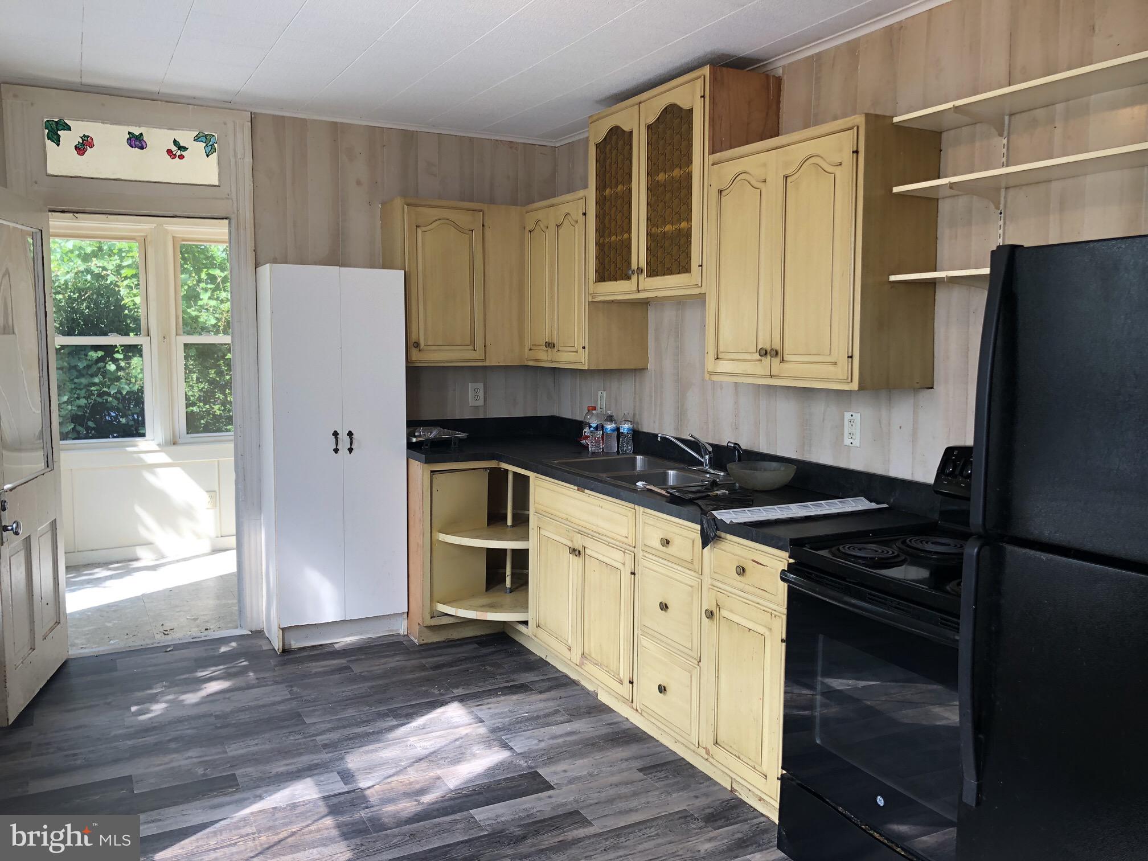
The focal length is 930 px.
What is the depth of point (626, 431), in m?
4.320
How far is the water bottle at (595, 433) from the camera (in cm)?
445.7
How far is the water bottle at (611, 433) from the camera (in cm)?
446.8
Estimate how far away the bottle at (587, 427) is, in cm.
456.1
